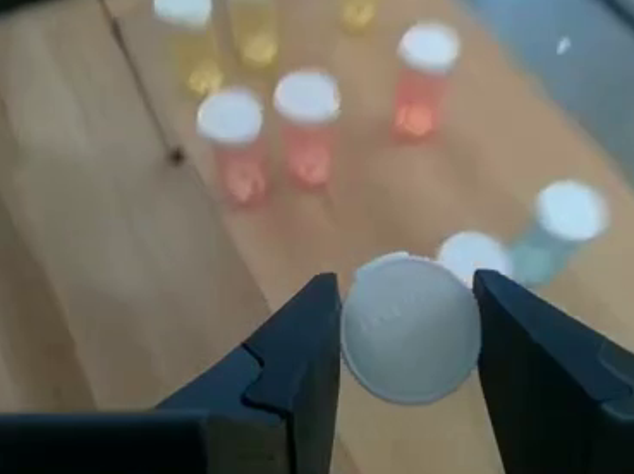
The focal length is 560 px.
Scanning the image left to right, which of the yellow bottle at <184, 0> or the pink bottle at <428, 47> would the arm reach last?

the pink bottle

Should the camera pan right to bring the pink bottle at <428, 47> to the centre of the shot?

yes

